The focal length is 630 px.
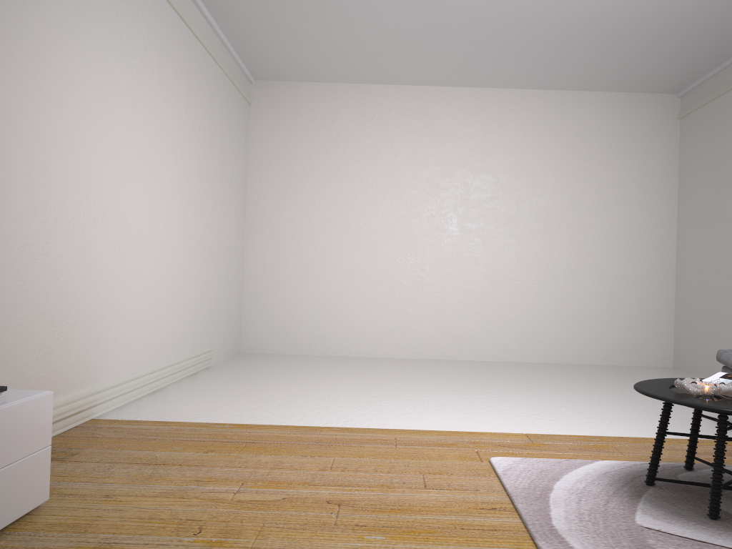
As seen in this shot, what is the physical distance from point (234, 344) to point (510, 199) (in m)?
3.59

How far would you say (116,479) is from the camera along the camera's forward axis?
2.65m

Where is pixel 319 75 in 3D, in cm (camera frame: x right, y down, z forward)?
(-82, -228, 722)

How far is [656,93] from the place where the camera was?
24.5 ft

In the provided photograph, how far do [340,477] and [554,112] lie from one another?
19.3ft

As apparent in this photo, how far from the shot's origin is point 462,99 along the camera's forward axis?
24.5 feet

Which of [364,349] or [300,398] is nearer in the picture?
[300,398]

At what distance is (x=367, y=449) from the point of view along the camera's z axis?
326 centimetres

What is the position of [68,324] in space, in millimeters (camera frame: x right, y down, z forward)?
(-1754, 270, 3447)

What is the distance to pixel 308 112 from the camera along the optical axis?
294 inches

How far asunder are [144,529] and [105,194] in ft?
7.68

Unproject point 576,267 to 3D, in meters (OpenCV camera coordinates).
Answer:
(2.17, -0.09, 7.43)

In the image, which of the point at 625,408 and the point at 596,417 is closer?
the point at 596,417

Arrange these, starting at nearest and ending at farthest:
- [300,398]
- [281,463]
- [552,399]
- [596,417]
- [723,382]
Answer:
1. [723,382]
2. [281,463]
3. [596,417]
4. [300,398]
5. [552,399]

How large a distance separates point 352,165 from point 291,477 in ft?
17.0

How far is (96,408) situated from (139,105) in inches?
79.0

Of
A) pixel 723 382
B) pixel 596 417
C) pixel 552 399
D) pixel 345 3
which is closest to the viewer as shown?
pixel 723 382

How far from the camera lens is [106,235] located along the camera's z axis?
3863 millimetres

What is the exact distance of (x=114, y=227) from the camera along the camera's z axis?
3959 millimetres

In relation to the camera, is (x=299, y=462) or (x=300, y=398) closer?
(x=299, y=462)

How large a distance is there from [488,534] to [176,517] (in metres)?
1.10

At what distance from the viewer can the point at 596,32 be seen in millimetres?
5757

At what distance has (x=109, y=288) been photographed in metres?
3.93
